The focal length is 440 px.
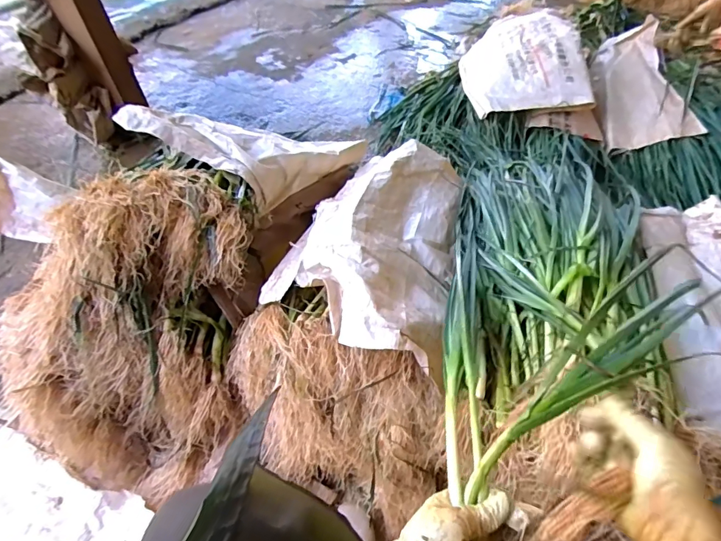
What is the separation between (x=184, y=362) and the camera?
0.714 meters

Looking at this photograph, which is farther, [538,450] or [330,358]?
[330,358]

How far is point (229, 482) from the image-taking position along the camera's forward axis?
38.0cm

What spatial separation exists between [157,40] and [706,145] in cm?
245.4

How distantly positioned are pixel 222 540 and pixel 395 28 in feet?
8.082

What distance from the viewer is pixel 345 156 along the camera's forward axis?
0.993 m

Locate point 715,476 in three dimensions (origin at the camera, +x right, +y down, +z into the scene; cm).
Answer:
(42.1, 24.3, 49.1)

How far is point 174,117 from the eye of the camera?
86.8cm

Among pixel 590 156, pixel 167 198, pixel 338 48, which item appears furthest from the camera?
pixel 338 48

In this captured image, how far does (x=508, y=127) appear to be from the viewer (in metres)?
1.140

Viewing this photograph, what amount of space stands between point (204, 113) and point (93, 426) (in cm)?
137.9

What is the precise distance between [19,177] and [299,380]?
0.639 metres

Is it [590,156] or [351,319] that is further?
[590,156]

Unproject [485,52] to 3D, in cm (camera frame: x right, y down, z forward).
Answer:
(38.3, -65.9, 128.5)

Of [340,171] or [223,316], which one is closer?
[223,316]

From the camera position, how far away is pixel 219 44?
2.249 metres

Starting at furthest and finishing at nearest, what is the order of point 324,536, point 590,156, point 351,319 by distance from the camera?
point 590,156
point 351,319
point 324,536

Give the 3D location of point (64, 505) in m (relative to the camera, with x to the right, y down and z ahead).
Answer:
(-0.491, 0.391, 0.766)

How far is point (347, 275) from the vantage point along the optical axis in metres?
0.614

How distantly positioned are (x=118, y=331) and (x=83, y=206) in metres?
0.196

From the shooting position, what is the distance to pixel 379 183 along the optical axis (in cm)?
79.0

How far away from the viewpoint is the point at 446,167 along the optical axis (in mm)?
911

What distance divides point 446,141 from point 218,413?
2.922ft
